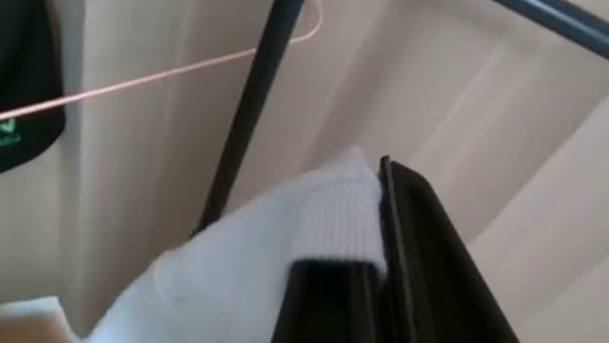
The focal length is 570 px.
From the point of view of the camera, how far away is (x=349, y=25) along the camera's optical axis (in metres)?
0.67

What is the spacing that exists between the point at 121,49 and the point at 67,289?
683mm

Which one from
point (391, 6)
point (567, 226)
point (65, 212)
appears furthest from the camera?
point (65, 212)

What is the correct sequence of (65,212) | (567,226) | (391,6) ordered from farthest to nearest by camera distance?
(65,212)
(567,226)
(391,6)

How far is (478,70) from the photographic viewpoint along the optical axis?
664 mm

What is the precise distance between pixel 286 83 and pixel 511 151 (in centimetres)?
30.7

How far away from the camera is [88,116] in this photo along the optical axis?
0.81 meters

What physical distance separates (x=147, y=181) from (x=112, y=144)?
0.353 ft

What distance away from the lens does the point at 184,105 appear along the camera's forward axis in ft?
2.67

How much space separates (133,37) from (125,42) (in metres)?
0.01

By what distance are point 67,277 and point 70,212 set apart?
25.5 cm

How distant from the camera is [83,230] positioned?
0.99 meters

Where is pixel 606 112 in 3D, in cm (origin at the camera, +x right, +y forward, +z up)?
(35.8, 65.9, 7.0)

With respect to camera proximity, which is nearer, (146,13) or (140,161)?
(146,13)

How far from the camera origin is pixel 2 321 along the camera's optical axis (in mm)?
1256

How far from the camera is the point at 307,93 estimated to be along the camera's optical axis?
0.75 m

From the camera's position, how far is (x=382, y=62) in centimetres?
69.8

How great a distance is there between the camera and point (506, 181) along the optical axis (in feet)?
2.53

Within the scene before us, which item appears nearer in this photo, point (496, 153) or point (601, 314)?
point (496, 153)

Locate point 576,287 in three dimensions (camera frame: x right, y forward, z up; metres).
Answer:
(0.441, 0.887, -0.188)

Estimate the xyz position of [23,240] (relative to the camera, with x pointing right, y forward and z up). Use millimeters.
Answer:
(-528, 1080, -131)

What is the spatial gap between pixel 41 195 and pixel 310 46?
1.889ft

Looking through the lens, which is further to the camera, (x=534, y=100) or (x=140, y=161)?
(x=140, y=161)
